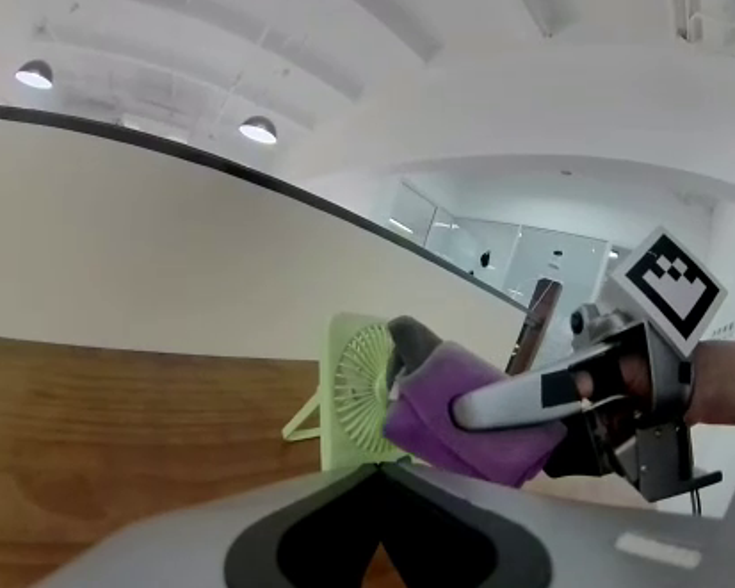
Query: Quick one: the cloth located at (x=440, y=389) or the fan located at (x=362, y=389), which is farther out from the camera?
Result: The fan.
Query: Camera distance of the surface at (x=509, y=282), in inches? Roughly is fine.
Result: ~141 inches.
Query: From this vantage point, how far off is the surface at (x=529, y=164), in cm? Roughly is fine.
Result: ~196 centimeters.
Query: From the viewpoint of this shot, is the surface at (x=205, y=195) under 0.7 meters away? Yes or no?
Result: Yes.
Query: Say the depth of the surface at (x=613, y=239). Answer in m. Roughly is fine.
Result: ~2.61 meters.
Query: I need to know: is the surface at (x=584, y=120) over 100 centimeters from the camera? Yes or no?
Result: Yes.
